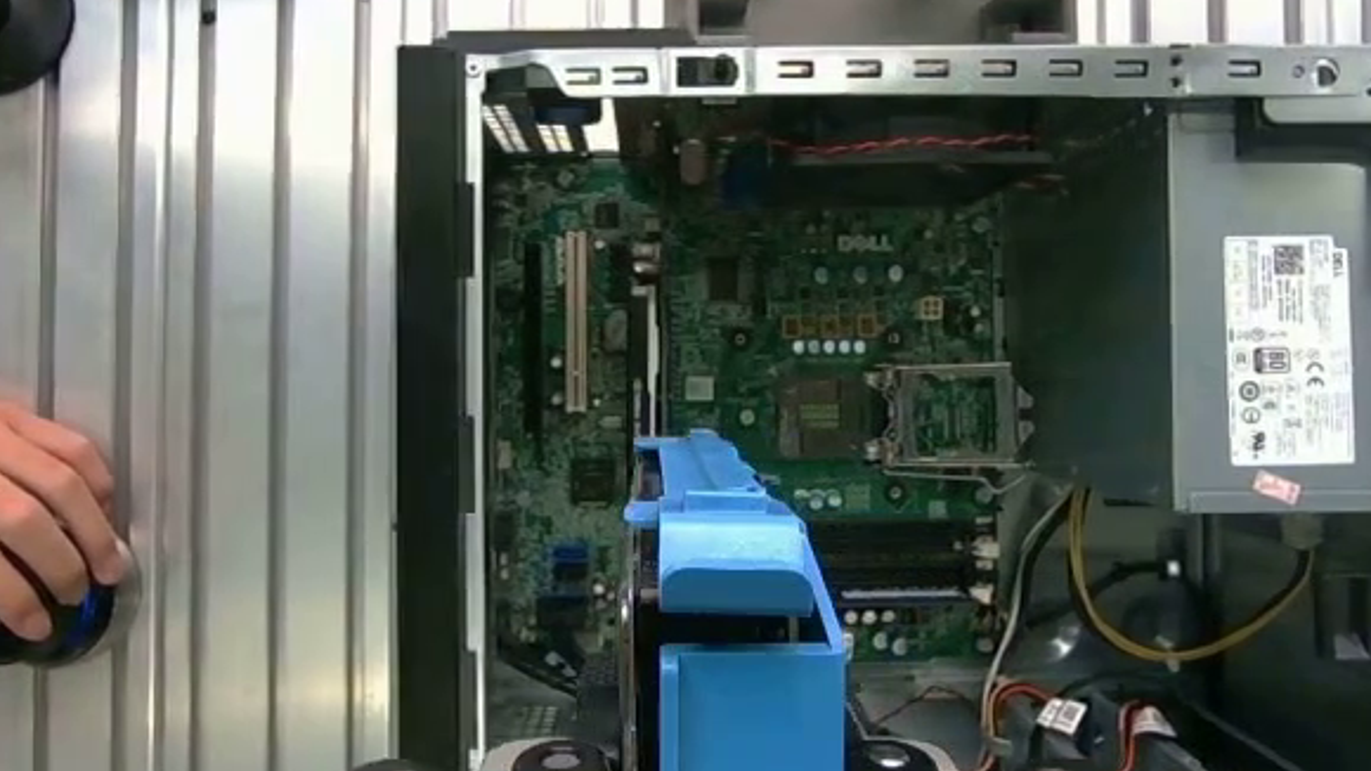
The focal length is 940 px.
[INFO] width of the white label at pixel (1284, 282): 0.042 m.
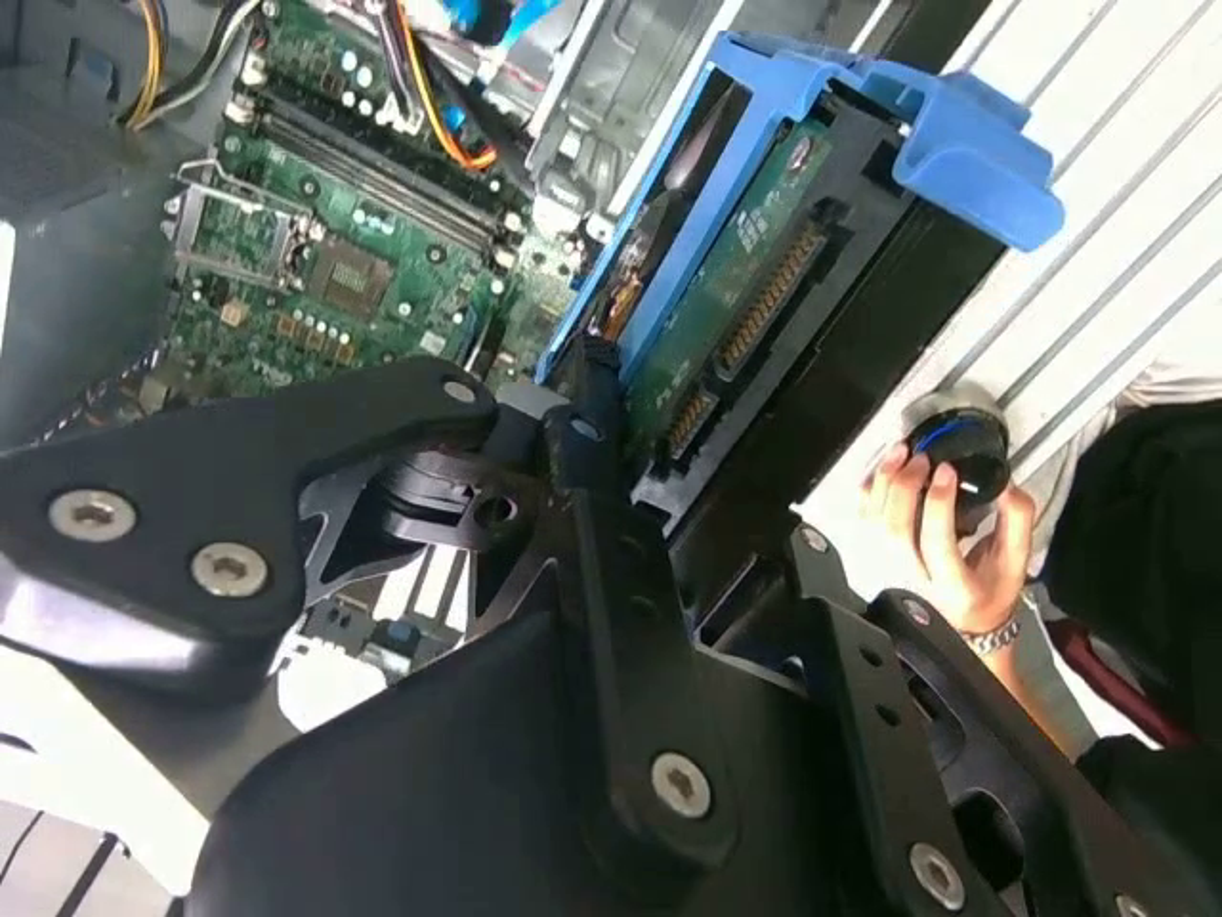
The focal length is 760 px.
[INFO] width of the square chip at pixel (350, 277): 0.041 m.
